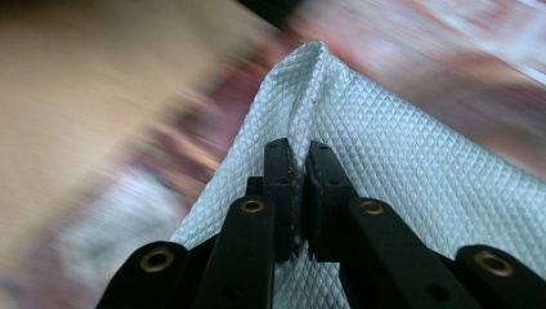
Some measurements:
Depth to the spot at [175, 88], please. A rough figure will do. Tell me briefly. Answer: From where the picture was taken, the spot at [175, 88] is about 0.13 metres away.
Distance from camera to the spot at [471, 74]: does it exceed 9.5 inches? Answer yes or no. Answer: No
